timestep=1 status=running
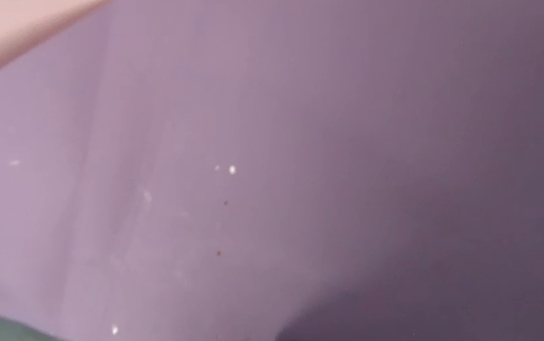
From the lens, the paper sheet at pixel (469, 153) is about 70 mm away.
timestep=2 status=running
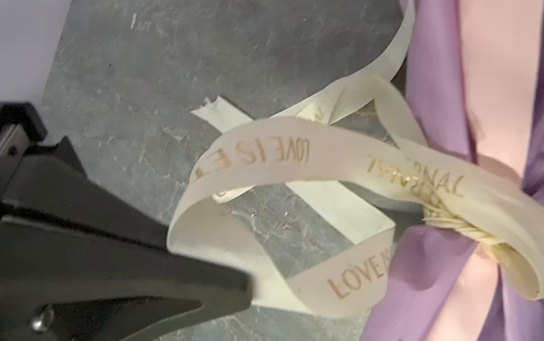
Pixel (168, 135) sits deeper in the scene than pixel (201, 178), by 287 mm.
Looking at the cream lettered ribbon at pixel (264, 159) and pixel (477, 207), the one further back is pixel (477, 207).
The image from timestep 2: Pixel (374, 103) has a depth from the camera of 298 mm.
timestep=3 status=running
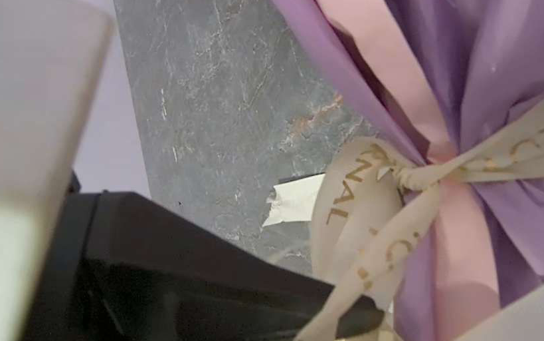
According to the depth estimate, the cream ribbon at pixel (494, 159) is 114 mm from the camera.
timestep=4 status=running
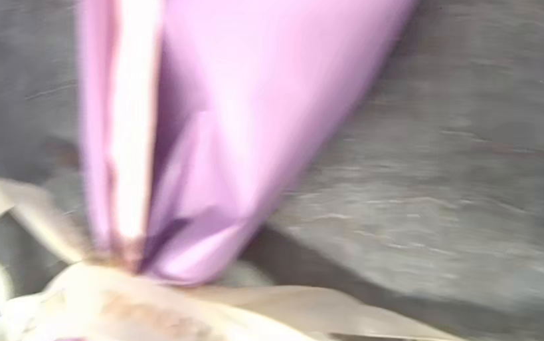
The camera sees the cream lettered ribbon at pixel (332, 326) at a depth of 197 mm.
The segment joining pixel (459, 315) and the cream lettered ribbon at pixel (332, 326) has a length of 54 mm.
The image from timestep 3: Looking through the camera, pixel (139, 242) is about 116 mm away.
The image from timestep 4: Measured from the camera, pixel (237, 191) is 172 mm away.
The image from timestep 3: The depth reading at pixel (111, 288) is 122 mm.
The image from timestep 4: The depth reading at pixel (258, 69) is 158 mm.
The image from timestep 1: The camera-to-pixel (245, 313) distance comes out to 96 mm.
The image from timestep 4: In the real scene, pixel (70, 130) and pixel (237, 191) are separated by 174 mm, point to point.
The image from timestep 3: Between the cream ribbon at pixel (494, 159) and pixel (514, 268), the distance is 27 mm.
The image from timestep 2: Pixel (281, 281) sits 150 mm from the camera.
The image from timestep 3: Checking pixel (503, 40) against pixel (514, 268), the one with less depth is pixel (503, 40).
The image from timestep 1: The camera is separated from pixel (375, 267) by 84 mm.
